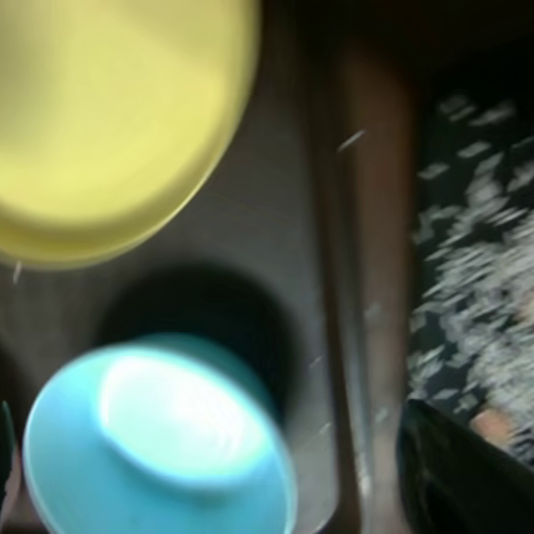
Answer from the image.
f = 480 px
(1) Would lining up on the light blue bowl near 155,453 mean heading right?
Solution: no
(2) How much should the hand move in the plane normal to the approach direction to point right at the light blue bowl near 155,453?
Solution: Move 2.3 cm left and 12.0 cm down.
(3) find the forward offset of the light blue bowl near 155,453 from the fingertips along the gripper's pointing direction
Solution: Around 11.3 cm to go.
